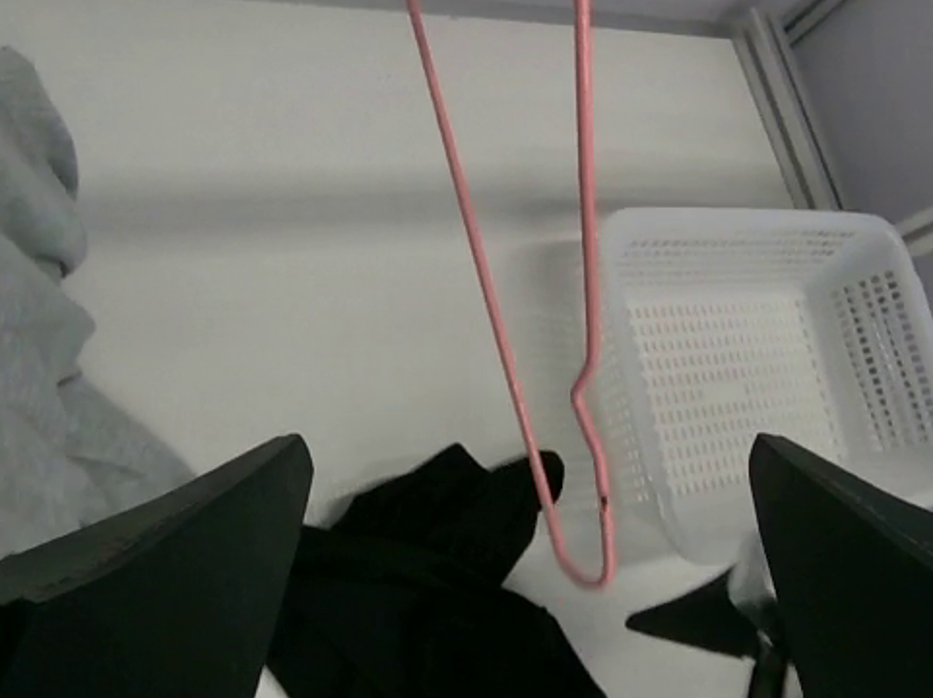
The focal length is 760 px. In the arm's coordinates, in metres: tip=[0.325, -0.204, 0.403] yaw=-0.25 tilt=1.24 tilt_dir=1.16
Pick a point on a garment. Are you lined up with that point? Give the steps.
Garment: at (24, 454)
Going straight down, the gripper lands at: (271, 563)
Gap right in the image ~ -0.116 m
Gap up in the image ~ 0.024 m
Image right, in the arm's axes = (cos(yaw), sin(yaw)) = (cos(-0.25), sin(-0.25)) = (0.969, -0.247)
Image up, in the arm's axes = (-sin(yaw), cos(yaw)) = (0.247, 0.969)
Move = gap right * image right + gap up * image up = -0.116 * (0.969, -0.247) + 0.024 * (0.247, 0.969) = (-0.106, 0.052) m
Goal = tip + move = (0.325, -0.204) + (-0.106, 0.052) = (0.219, -0.152) m
Distance to move = sqrt((-0.106)**2 + 0.052**2) = 0.118 m
Lined up (within 0.02 m)? 0.118 >= 0.02, so no
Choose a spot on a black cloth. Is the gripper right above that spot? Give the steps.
Black cloth: at (443, 697)
Going straight down, the gripper lands at: (271, 563)
Gap right in the image ~ 0.104 m
Gap up in the image ~ -0.080 m
Image right, in the arm's axes = (cos(yaw), sin(yaw)) = (cos(-0.25), sin(-0.25)) = (0.969, -0.247)
Image up, in the arm's axes = (-sin(yaw), cos(yaw)) = (0.247, 0.969)
Move = gap right * image right + gap up * image up = 0.104 * (0.969, -0.247) + (-0.080) * (0.247, 0.969) = (0.081, -0.103) m
Goal = tip + move = (0.325, -0.204) + (0.081, -0.103) = (0.406, -0.307) m
Distance to move = sqrt(0.081**2 + (-0.103)**2) = 0.131 m
Lined up (within 0.02 m)? 0.131 >= 0.02, so no
